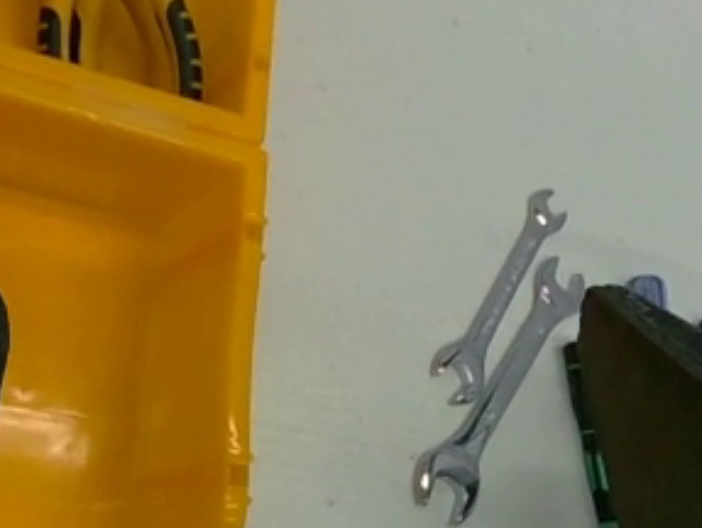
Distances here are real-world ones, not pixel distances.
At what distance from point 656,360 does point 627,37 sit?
1.871ft

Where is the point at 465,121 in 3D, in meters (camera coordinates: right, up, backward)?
(0.065, 0.081, -0.537)

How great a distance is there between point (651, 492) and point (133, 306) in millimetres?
305

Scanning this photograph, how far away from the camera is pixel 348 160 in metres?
0.48

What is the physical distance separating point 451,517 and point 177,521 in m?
0.17

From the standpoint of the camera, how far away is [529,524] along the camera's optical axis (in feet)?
1.60

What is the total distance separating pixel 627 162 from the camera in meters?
0.60

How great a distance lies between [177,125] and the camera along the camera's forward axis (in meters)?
0.34

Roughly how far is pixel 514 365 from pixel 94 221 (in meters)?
0.23

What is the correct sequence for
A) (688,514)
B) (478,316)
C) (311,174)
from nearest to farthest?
(688,514) < (311,174) < (478,316)

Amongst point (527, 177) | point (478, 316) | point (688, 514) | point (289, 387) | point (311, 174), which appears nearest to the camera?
point (688, 514)

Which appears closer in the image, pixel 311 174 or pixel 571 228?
pixel 311 174

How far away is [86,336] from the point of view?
38.3cm

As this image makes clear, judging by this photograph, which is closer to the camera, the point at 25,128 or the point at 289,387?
the point at 25,128

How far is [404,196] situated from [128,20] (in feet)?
0.55

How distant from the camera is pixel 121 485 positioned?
374 millimetres

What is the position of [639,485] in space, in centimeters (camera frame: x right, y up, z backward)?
(3.7, -2.8, -12.5)

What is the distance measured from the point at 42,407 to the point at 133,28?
0.545 ft

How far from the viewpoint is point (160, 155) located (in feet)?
1.14

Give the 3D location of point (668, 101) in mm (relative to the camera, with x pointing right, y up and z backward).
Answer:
(216, 111, -649)

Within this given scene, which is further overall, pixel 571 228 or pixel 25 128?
pixel 571 228

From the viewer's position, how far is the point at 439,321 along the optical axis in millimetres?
489

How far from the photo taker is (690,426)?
0.11 metres
